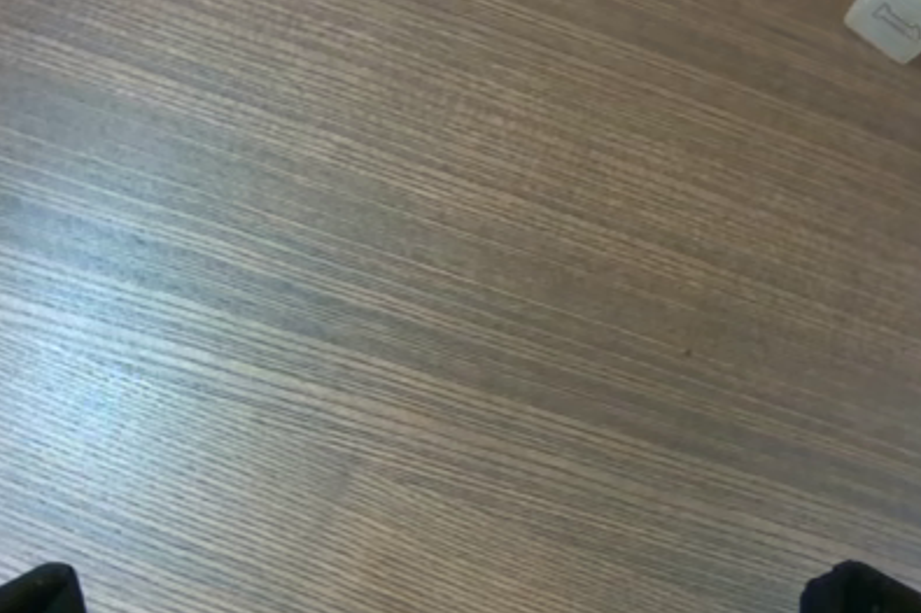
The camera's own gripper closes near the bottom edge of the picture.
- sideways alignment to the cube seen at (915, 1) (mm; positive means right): +162
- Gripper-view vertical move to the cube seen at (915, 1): up
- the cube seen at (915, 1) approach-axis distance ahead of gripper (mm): 223
